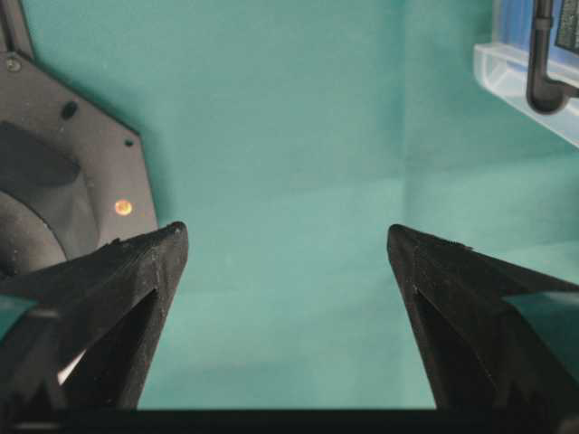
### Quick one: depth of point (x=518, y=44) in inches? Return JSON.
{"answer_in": 14.3}

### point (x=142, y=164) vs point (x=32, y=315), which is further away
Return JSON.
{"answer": "point (x=142, y=164)"}

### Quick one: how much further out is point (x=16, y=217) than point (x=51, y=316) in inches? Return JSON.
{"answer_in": 8.9}

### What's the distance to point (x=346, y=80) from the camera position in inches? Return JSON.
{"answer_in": 15.4}

